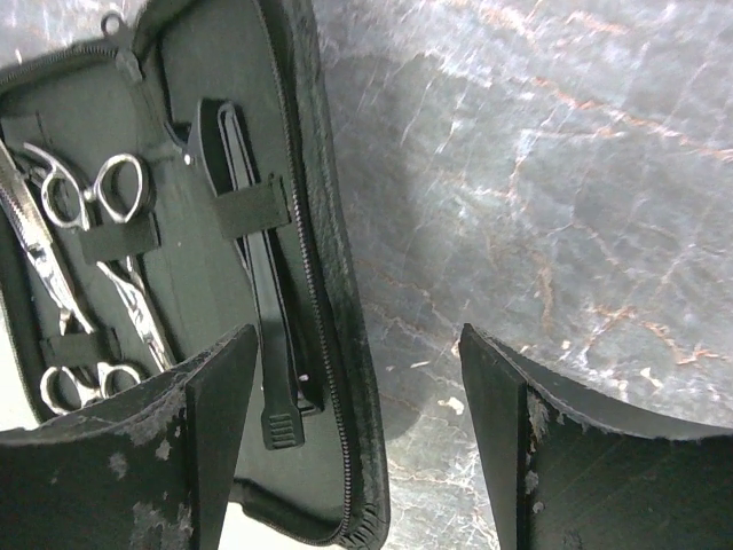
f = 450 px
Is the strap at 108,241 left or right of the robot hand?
Easy: left.
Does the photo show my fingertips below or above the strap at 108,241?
In the photo, the fingertips are below the strap at 108,241.
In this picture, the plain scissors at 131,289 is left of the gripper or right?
My answer: left.
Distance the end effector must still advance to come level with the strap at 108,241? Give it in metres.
Still 0.062 m.
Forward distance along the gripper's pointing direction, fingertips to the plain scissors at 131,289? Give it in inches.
Around 2.0 in to go.
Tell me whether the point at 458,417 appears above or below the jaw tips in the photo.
In the photo, the point at 458,417 is below the jaw tips.
